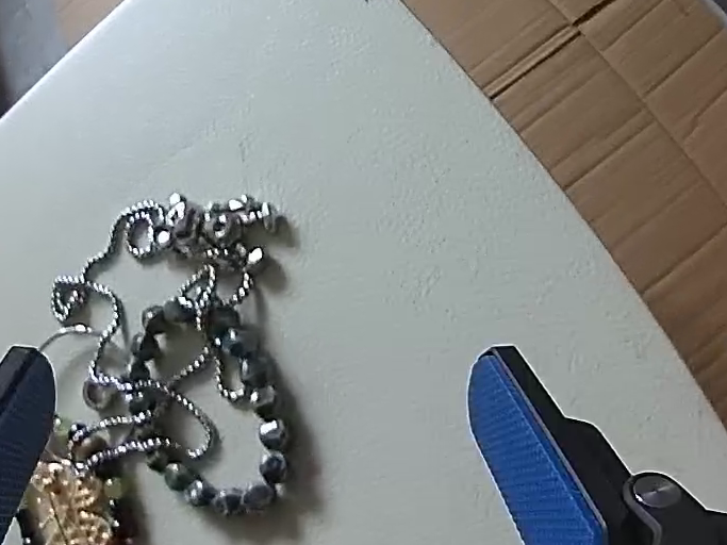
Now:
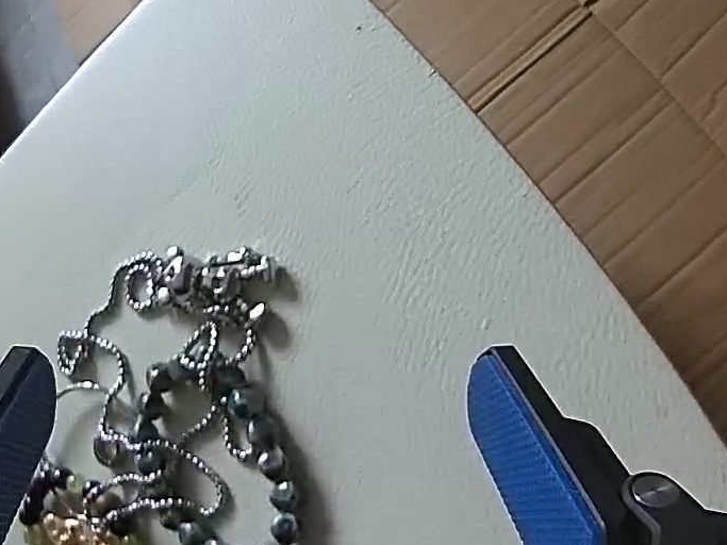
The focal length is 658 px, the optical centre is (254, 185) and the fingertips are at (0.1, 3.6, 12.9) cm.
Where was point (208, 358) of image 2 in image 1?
[205, 299]
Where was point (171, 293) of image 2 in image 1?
[172, 237]
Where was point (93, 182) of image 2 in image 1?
[97, 136]
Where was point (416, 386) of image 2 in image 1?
[409, 332]
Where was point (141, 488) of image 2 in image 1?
[128, 430]
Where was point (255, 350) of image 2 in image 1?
[252, 293]
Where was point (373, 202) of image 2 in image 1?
[374, 158]
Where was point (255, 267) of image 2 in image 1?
[256, 214]
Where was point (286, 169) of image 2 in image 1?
[291, 125]
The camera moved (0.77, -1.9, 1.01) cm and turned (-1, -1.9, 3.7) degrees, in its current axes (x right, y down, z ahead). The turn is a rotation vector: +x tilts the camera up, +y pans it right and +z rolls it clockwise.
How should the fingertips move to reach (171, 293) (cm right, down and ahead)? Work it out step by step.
Match in image 1: (172, 237)
Lens distortion: small
Without the rotation = (172, 237) rotated by (1, 1.9, -3.7) degrees = (197, 230)
Disparity in y = 230 - 293 = -63 px
Pixels from centre = 230 - 185 = 45 px
Depth = (focal length * move down - pixels from centre * move ahead) / disparity = (658 * (-1.9) - 45 * 1.01) / (-63) = (-1250.2 - 45.45) / (-63) = -1295.65 / (-63) = 20.6 cm
Right of the camera = (x - centre x) * depth / focal length = (171 - 254) * 20.6 / 658 = -2.6 cm
Down from the camera = (y - centre y) * depth / focal length = (293 - 185) * 20.6 / 658 = 3.4 cm
Offset = (right, down, depth) - fingertips = (-2.6, 3.4, 20.6) - (0.1, 3.6, 12.9) = (-2.7, -0.2, 7.7) cm
Is that point where the fingertips would close? no
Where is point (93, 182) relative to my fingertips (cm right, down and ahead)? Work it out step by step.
Match in image 1: (97, 136)
Lens distortion: small
Without the rotation = (97, 136) rotated by (1, 1.9, -3.7) degrees = (117, 134)
Disparity in y = 134 - 182 = -48 px
Pixels from centre = 134 - 185 = -51 px
Depth = (focal length * move down - pixels from centre * move ahead) / disparity = (658 * (-1.9) - (-51) * 1.01) / (-48) = (-1250.2 - (-51.51)) / (-48) = -1198.69 / (-48) = 25.0 cm
Right of the camera: about -6.3 cm
Down from the camera: about -0.1 cm
Offset = (right, down, depth) - fingertips = (-6.3, -0.1, 25.0) - (0.1, 3.6, 12.9) = (-6.4, -3.7, 12.1) cm
Is that point where the fingertips would close? no
